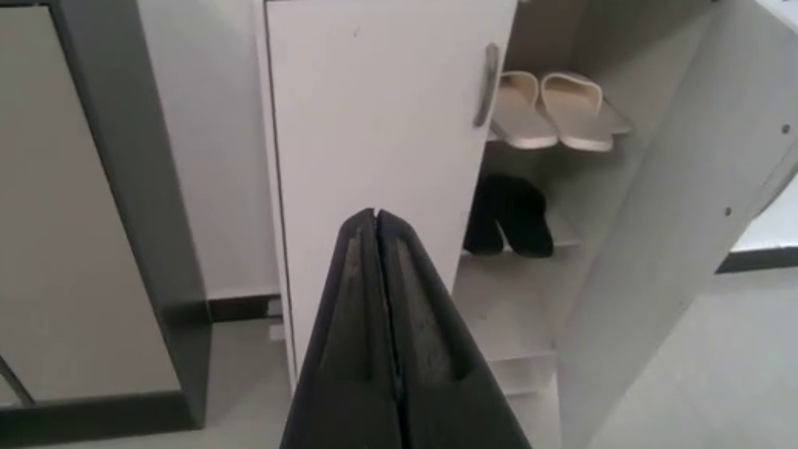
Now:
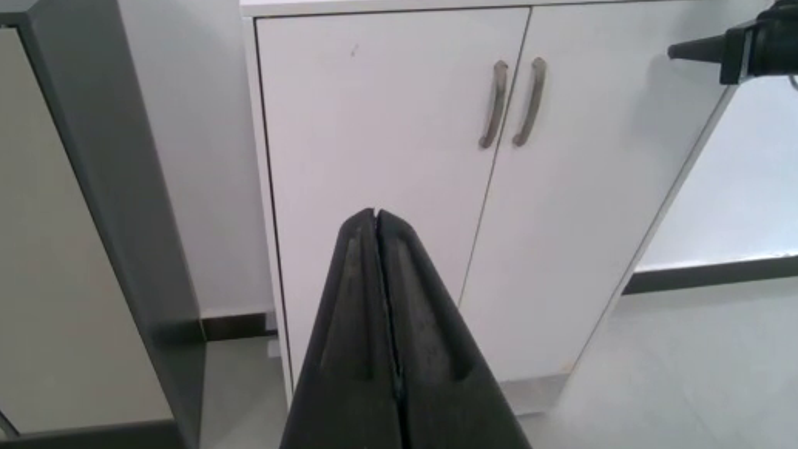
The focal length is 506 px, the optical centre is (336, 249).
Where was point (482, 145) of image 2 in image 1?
[475, 124]
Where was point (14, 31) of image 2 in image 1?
[46, 9]
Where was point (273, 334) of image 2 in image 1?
[277, 317]
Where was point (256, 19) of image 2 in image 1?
[267, 0]
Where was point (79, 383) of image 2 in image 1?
[93, 352]
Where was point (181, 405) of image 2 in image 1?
[188, 378]
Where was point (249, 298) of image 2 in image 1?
[254, 280]
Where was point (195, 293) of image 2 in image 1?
[202, 276]
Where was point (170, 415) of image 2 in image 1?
[178, 386]
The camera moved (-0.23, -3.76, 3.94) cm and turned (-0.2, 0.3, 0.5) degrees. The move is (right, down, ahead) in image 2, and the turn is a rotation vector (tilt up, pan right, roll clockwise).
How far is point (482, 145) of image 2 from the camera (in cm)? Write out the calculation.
Same point in image 1: (475, 124)
Lens distortion: small
Without the rotation = (475, 124) rotated by (0.2, -0.3, -0.5) degrees = (471, 121)
Disparity in y = 121 − 145 = -24 px
Pixels from centre = 121 − 249 = -128 px
Depth = (focal length × move down − pixels from centre × move ahead) / disparity = (506 × (-3.76) − (-128) × 3.94) / (-24) = (-1902.56 − (-504.32)) / (-24) = -1398.24 / (-24) = 58.3 cm
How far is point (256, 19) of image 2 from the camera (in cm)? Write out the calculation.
Same point in image 1: (267, 0)
Lens distortion: small
Without the rotation = (267, 0) rotated by (0.2, -0.3, -0.5) degrees = (262, -2)
Disparity in y = -2 − 19 = -21 px
Pixels from centre = -2 − 249 = -251 px
Depth = (focal length × move down − pixels from centre × move ahead) / disparity = (506 × (-3.76) − (-251) × 3.94) / (-21) = (-1902.56 − (-988.94)) / (-21) = -913.62 / (-21) = 43.5 cm
